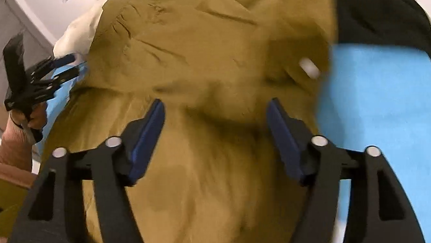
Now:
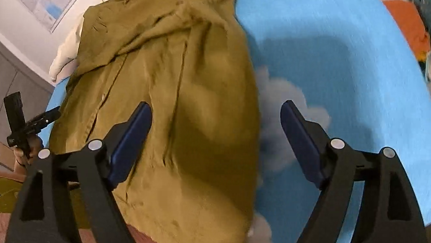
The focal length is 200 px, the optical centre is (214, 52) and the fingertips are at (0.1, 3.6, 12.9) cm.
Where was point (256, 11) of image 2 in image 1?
[341, 126]
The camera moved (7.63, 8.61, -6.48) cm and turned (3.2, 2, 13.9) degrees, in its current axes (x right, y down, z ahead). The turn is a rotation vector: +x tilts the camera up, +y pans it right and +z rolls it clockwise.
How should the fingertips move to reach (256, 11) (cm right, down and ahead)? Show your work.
In image 1: (341, 126)
Lens distortion: too large to triangulate
Depth by eye ≈ 19.6 cm
Right of the camera ≈ 4.2 cm
Down from the camera ≈ -4.2 cm
Offset = (right, down, depth) - fingertips = (4.2, -4.2, 19.6) - (0.1, 3.6, 12.9) = (4.1, -7.8, 6.7) cm
Between the fingers? no
